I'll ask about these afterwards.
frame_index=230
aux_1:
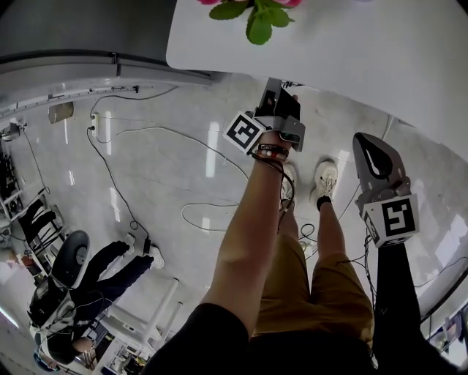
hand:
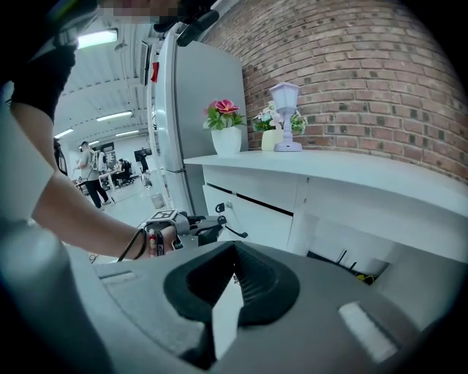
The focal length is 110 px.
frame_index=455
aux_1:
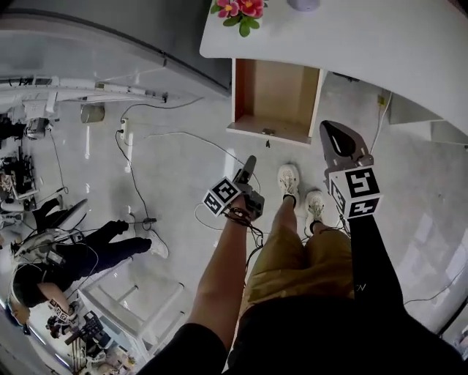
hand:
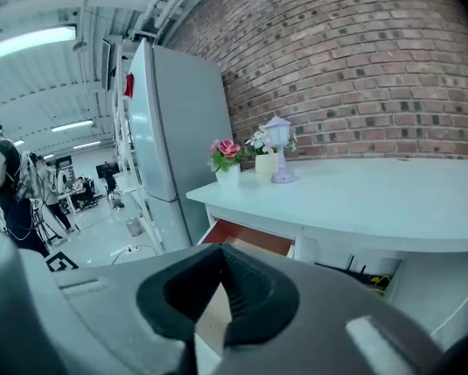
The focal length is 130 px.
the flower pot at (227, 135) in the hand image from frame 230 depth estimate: 26.3 cm.
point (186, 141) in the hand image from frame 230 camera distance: 50.0 cm.
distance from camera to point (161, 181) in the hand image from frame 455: 56.0 cm.
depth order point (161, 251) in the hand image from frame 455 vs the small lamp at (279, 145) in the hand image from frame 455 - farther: Point (161, 251) in the hand image from frame 455.
